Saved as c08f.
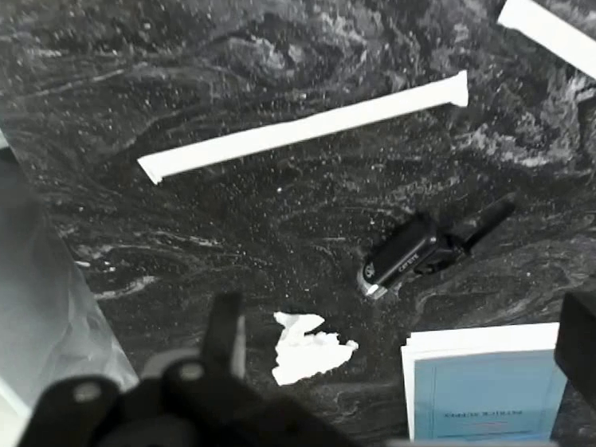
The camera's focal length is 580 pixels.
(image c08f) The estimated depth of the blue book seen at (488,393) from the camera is 61.7cm.
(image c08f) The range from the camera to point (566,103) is 41.1cm.
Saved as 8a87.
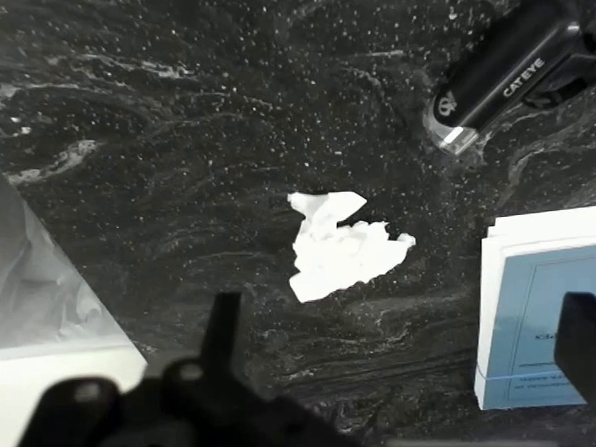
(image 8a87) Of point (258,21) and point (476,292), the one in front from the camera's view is point (258,21).
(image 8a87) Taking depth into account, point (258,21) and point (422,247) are 19.7cm apart.
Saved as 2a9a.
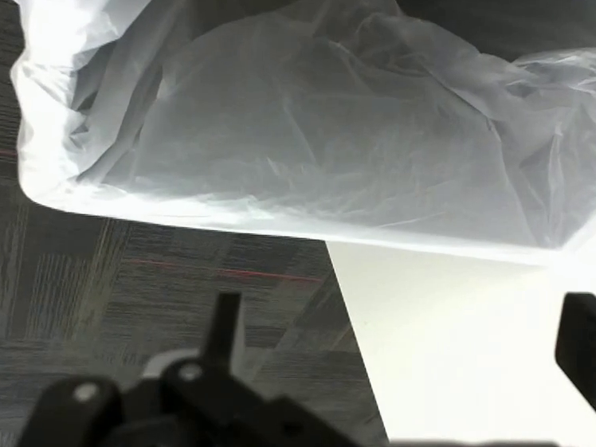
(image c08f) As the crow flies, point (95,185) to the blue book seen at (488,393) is 44.7cm.
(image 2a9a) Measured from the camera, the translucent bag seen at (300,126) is 46.7cm away.
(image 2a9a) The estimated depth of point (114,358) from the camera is 216.7cm.
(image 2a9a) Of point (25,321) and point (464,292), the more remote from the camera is point (25,321).
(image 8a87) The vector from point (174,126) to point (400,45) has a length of 12.6cm.
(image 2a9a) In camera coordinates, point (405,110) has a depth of 52.3cm.
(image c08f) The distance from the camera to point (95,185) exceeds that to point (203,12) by 8.5cm.
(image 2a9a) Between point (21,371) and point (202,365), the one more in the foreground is point (202,365).
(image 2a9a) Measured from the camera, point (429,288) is 74.0cm away.
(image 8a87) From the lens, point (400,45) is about 28.9cm away.
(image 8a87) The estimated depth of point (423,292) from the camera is 44.0cm.
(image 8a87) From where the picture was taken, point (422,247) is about 40.3cm away.
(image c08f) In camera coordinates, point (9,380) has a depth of 79.7cm.
